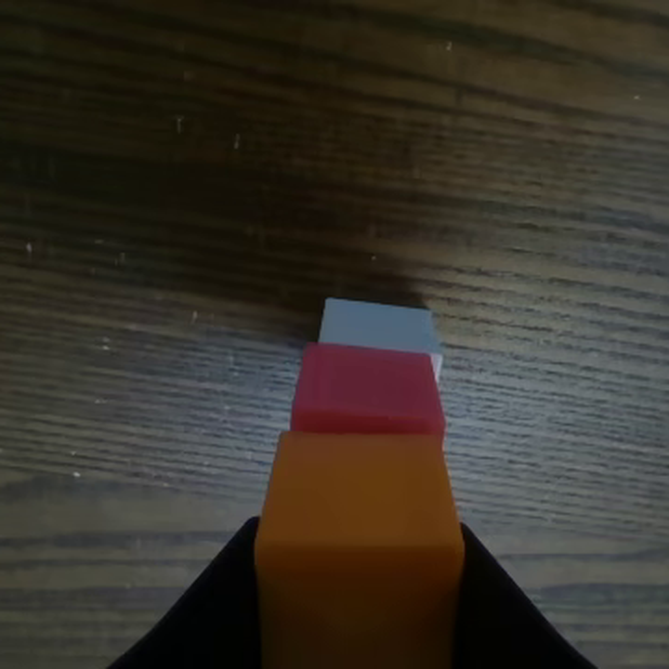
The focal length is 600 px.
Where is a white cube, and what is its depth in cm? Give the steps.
Position in the image: (378, 326)
Edge pixels: (324, 310), (438, 345)
Span in the image = sqrt((438 - 324)^2 + (345 - 310)^2) = 119 px
Real span ≈ 2.8 cm
Distance = focal length * real span / span in the image = 600 * 2.8 / 119 = 14.1 cm
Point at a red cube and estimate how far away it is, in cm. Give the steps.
Position in the image: (370, 389)
Edge pixels: (298, 386), (439, 393)
Span in the image = sqrt((439 - 298)^2 + (393 - 386)^2) = 141 px
Real span ≈ 2.5 cm
Distance = focal length * real span / span in the image = 600 * 2.5 / 141 = 10.6 cm
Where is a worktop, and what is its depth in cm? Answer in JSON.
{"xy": [47, 279], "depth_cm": 14.7}
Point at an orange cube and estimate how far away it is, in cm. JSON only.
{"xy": [361, 521], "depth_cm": 8.0}
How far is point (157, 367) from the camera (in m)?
0.15
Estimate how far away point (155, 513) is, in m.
0.17
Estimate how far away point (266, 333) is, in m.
0.15
